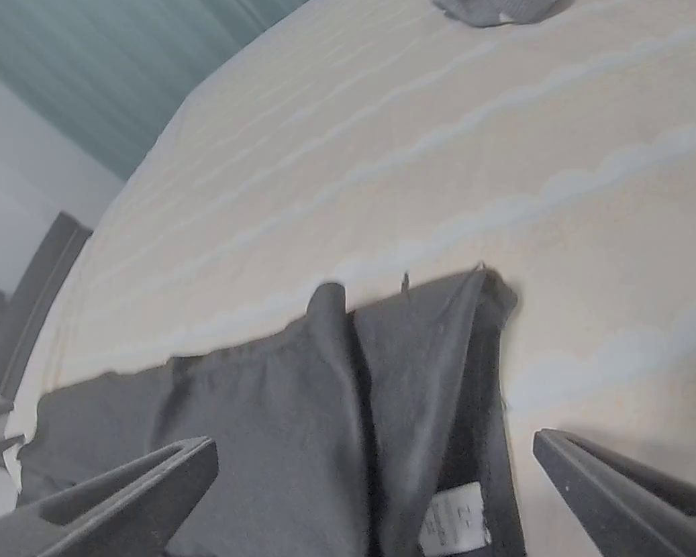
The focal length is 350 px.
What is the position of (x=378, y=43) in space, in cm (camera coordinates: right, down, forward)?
(3.2, -26.4, 34.3)

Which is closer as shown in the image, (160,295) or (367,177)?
(367,177)

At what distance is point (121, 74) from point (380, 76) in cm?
202.9

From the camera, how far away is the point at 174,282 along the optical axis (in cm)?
32.3

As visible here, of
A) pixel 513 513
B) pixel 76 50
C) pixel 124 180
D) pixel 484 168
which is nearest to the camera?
pixel 513 513

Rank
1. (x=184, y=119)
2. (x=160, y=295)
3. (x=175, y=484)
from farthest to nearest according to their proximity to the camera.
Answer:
1. (x=184, y=119)
2. (x=160, y=295)
3. (x=175, y=484)

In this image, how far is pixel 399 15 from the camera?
1.190 ft

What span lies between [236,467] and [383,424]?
0.078 m

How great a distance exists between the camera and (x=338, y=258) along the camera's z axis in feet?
0.642

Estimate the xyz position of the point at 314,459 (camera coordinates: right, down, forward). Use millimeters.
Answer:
(-13, 69, 125)

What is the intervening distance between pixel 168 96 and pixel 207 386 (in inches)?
80.68

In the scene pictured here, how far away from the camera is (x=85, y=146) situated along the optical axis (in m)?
1.983

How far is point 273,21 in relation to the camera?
50.89 inches

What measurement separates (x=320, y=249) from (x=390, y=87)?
16.1 centimetres

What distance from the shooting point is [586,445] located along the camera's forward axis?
0.238 feet

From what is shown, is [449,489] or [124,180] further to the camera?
[124,180]

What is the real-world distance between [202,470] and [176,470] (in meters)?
0.012

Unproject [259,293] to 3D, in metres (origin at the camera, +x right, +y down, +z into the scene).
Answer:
(-0.058, 0.010, 0.226)

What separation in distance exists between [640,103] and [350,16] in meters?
0.528

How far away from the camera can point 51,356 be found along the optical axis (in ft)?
1.798

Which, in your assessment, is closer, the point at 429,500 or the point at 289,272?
the point at 429,500

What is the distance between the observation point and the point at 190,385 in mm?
194

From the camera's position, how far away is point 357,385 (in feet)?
0.436
